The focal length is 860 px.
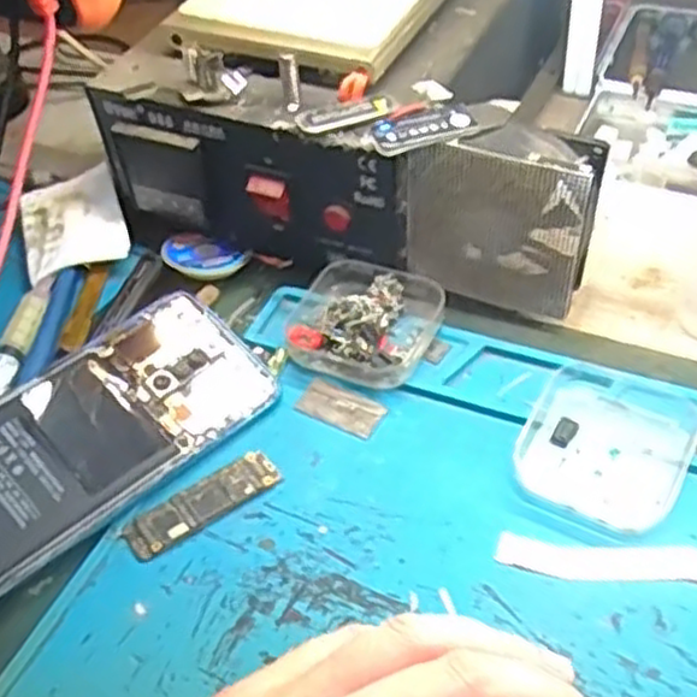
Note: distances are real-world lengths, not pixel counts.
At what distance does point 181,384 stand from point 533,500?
0.159 meters

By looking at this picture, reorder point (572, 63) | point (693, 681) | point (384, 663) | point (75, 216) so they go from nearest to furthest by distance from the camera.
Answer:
point (384, 663)
point (693, 681)
point (75, 216)
point (572, 63)

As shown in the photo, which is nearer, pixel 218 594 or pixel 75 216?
pixel 218 594

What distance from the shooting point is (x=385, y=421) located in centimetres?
37.2

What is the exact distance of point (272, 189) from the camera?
403 millimetres

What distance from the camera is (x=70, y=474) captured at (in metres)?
0.349

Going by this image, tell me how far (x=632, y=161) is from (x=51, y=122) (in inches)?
13.33

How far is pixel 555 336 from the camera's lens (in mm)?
403

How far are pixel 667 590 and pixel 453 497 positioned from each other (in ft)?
0.287

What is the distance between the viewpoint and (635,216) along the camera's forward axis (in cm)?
45.5

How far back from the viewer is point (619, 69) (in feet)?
1.751

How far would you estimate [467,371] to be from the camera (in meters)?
0.386

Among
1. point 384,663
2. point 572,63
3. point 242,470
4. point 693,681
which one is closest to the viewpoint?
point 384,663

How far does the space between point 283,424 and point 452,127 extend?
145 millimetres

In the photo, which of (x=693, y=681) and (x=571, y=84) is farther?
(x=571, y=84)

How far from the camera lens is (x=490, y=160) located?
0.362m

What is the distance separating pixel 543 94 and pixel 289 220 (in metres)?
0.216

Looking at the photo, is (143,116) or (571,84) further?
(571,84)

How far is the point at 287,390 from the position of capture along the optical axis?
0.387 metres

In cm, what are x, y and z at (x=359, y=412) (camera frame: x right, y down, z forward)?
(0.5, 2.8, 37.7)

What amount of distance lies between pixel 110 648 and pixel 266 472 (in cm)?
9.1

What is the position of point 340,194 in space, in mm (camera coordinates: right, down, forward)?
(-4, -69, 389)

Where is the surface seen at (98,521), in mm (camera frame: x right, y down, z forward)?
(-100, 70, 343)
